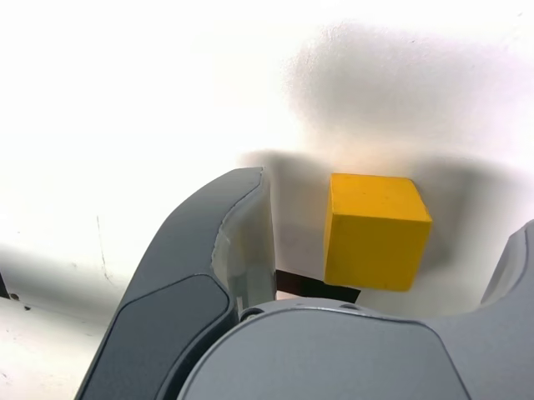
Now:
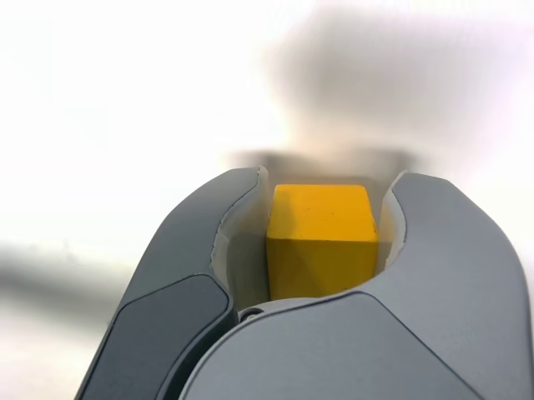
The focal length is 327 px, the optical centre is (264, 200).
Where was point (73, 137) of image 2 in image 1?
[119, 169]
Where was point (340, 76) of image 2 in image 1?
[367, 122]
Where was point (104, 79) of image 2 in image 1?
[152, 120]
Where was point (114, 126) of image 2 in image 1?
[157, 160]
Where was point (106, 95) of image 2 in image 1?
[152, 134]
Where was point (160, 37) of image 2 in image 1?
[205, 86]
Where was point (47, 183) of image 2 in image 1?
[91, 209]
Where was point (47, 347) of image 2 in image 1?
[77, 359]
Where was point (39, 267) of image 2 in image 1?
[77, 284]
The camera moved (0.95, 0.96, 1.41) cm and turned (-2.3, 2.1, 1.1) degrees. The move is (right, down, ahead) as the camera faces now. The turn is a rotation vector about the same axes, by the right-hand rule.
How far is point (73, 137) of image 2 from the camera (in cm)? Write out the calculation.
Match in image 1: (119, 169)
Lens distortion: small
Corrected for the turn = (119, 169) rotated by (2.3, -2.1, -1.1) degrees = (103, 158)
Parallax in x = 103 - 73 = 30 px
Pixels from centre = 103 - 264 = -161 px
Depth = (focal length * move right - pixels from centre * move ahead) / parallax = (327 * 0.95 - (-161) * 1.41) / 30 = (310.65 - (-227.01)) / 30 = 537.66 / 30 = 17.9 cm
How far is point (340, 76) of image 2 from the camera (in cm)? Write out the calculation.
Match in image 1: (367, 122)
Lens distortion: small
Corrected for the turn = (367, 122) rotated by (2.3, -2.1, -1.1) degrees = (353, 107)
Parallax in y = 107 - 76 = 31 px
Pixels from centre = 107 - 200 = -93 px
Depth = (focal length * move down - pixels from centre * move ahead) / parallax = (327 * 0.96 - (-93) * 1.41) / 31 = (313.92 - (-131.13)) / 31 = 445.05 / 31 = 14.4 cm
